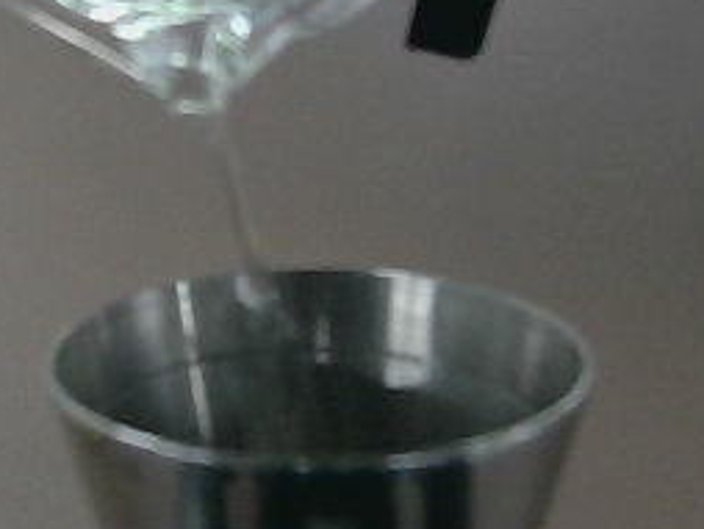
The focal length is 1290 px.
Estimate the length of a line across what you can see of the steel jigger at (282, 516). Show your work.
Physical size ≈ 4.0 cm
Endpoints: (98, 516), (547, 516)
Size in pixels = 547 − 98 = 449 px
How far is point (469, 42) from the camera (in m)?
0.16
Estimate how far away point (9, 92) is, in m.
0.53
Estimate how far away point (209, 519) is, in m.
0.11
